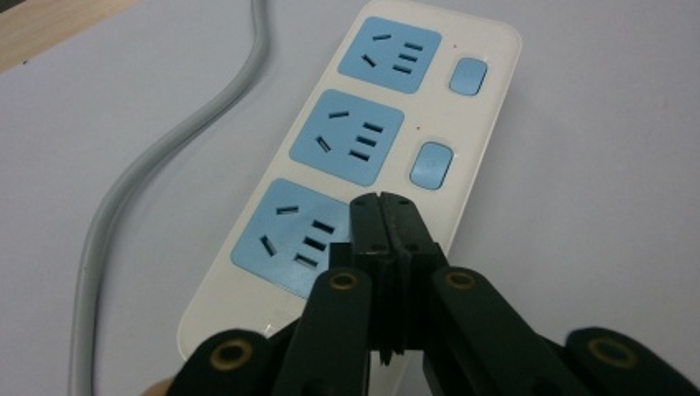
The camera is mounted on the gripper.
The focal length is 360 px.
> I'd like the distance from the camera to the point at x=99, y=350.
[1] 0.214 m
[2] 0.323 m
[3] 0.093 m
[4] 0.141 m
[4] 0.141 m
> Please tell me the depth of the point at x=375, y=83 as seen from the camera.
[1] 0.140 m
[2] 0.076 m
[1] 0.140 m
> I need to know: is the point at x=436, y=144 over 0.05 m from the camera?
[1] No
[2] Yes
[2] Yes
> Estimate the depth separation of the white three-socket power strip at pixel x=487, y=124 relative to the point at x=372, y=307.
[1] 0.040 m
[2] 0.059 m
[2] 0.059 m
